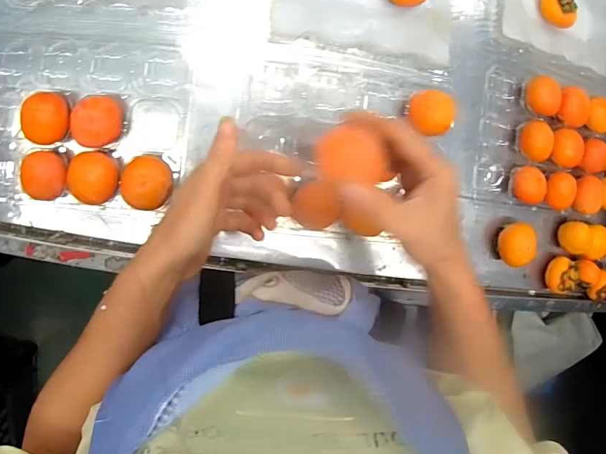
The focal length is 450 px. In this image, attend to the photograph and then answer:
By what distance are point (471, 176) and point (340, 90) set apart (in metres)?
0.184

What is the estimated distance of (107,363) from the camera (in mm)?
299

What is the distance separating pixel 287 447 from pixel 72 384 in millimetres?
192

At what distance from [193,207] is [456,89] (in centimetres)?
33.0

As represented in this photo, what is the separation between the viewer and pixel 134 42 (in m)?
0.384

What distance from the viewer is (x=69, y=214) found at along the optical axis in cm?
41.2

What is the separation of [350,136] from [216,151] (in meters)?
0.091

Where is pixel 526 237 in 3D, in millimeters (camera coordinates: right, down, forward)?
(266, 13, 488)

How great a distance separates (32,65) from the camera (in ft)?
1.177

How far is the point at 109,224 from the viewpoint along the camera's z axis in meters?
0.424

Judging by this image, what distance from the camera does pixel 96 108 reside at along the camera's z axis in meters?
0.359

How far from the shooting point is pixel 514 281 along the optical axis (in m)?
0.530

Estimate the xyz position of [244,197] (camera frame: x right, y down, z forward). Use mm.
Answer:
(-48, -24, 365)

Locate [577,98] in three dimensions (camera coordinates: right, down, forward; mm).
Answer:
(335, -155, 454)

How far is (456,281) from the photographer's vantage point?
1.044 feet

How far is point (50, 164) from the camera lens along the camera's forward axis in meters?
0.367

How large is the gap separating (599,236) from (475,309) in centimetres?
33.8
